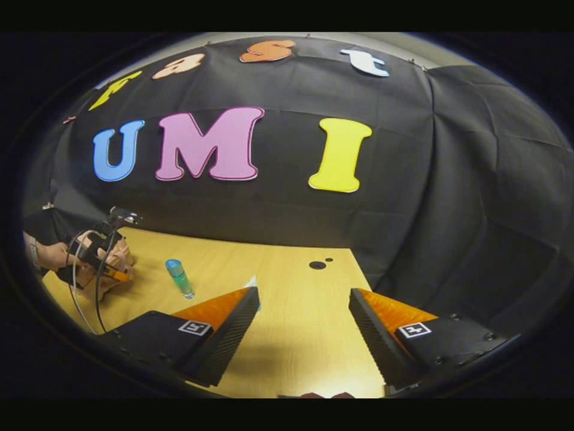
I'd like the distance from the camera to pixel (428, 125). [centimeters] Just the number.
40.7

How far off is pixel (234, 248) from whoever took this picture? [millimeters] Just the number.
637

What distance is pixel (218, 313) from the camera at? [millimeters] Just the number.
92

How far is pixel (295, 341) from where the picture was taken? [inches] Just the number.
10.6

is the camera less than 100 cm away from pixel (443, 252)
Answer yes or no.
yes

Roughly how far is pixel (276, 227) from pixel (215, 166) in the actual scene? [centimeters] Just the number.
31.6

